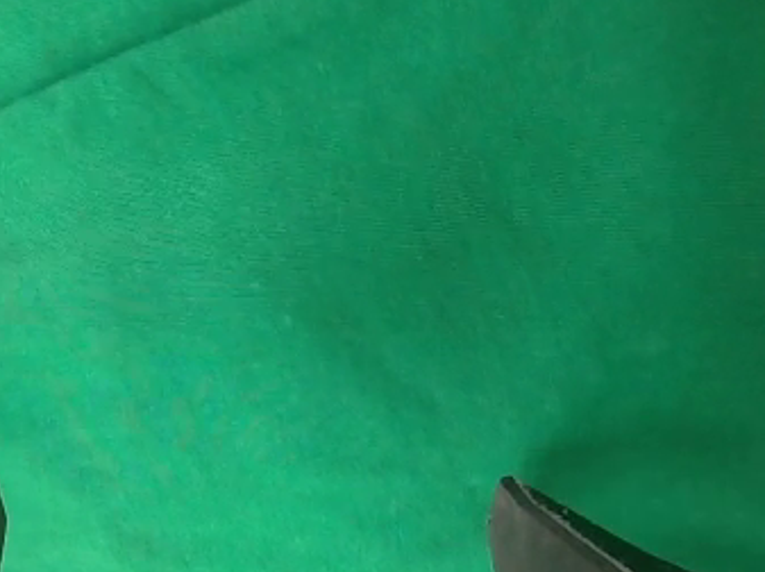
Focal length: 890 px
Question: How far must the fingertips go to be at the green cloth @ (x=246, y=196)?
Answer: 5.8 centimeters.

